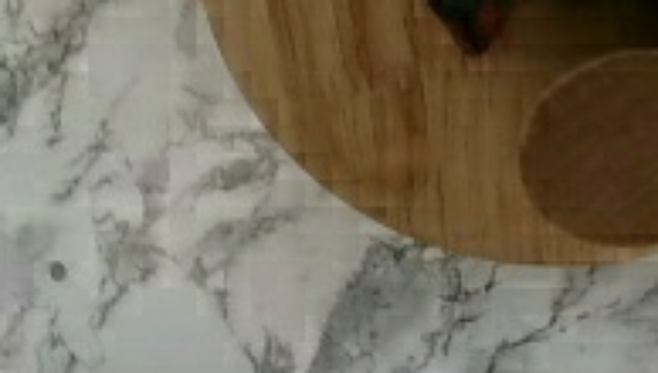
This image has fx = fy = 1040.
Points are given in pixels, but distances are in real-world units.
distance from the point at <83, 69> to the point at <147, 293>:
0.071 m
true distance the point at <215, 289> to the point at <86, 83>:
0.075 m
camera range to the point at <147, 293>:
0.320 m
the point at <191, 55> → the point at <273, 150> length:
0.038 m
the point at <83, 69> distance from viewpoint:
0.325 m
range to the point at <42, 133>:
0.333 m
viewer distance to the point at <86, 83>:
0.325 m
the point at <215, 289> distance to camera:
0.311 m
